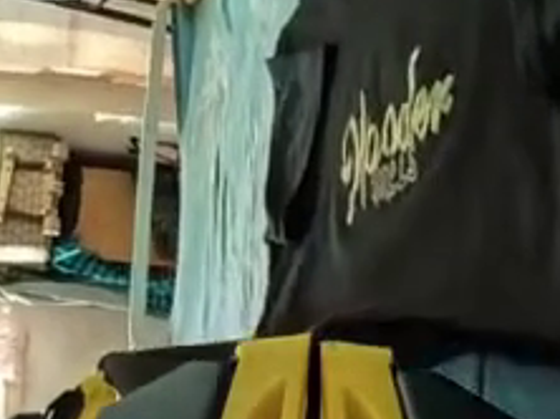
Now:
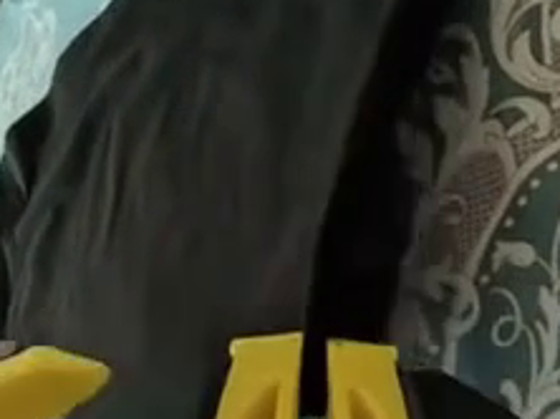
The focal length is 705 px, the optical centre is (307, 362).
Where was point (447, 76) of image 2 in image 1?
out of view
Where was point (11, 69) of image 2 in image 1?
out of view
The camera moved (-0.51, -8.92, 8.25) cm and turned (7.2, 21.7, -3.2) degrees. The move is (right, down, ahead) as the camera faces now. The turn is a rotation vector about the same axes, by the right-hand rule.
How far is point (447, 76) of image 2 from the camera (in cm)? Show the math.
Match in image 1: out of view, so can't triangulate
Depth by eye: about 21.0 cm
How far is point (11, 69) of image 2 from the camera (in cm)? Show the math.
Match in image 1: out of view, so can't triangulate
Depth by eye: about 68.2 cm
